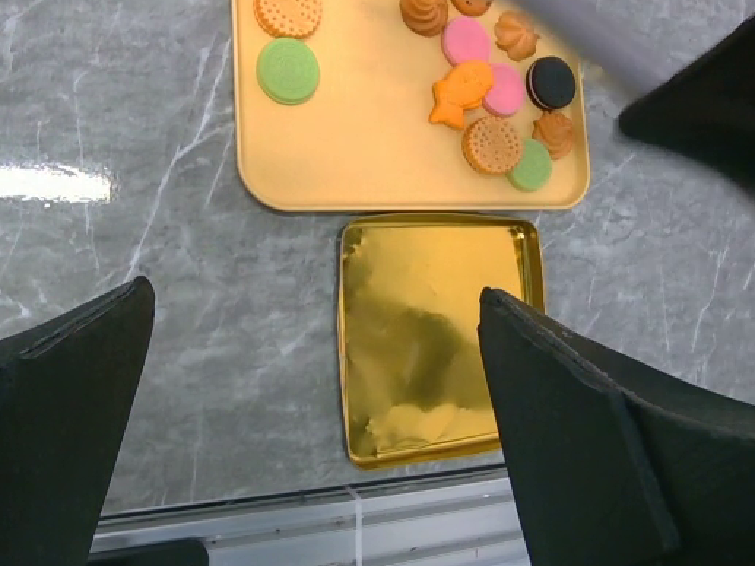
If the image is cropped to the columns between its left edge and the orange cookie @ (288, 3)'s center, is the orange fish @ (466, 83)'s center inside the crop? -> No
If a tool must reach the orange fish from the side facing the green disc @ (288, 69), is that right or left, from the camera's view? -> Left
